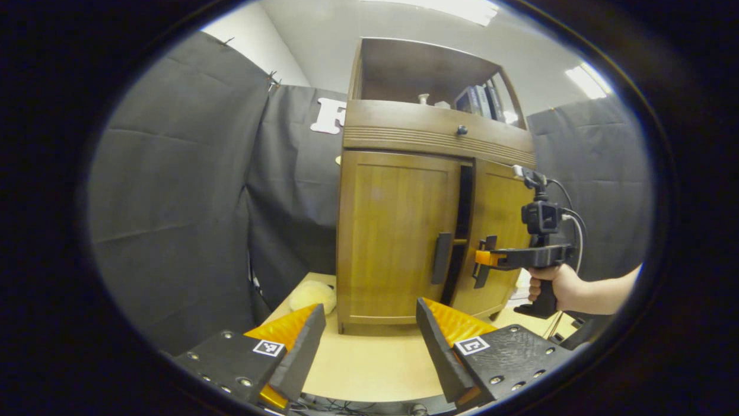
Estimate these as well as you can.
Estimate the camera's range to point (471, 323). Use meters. Approximately 0.084 m
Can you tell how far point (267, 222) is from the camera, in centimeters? Approximately 77.4 cm
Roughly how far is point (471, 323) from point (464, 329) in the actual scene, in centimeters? Approximately 0.8 cm
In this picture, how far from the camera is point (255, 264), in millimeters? Approximately 795 mm
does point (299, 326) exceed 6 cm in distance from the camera Yes
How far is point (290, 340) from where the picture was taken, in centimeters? Approximately 7.4 cm
